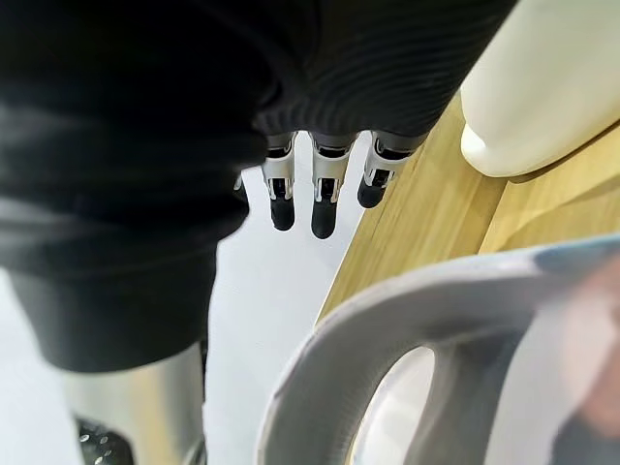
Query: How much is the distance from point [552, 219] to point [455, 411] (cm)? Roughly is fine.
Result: 9
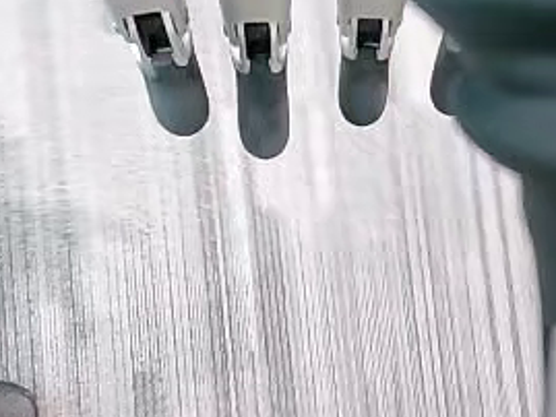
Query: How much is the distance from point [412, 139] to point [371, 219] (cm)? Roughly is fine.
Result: 11
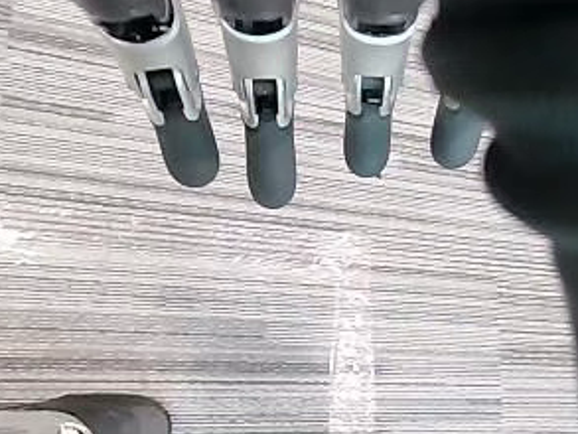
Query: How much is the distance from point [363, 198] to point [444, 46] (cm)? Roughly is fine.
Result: 59
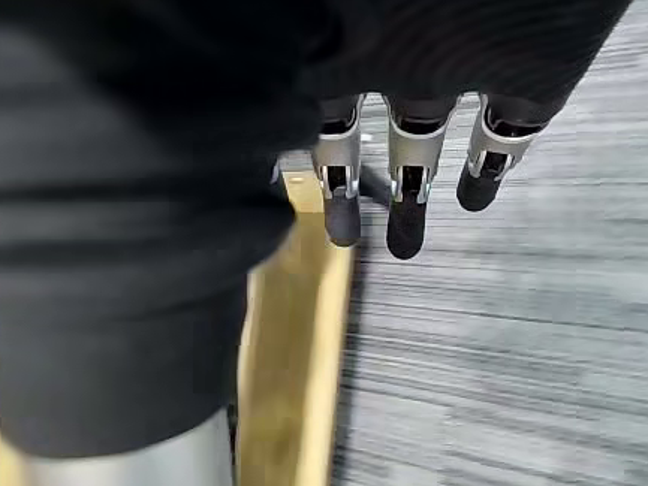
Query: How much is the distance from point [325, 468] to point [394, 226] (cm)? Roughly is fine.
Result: 49
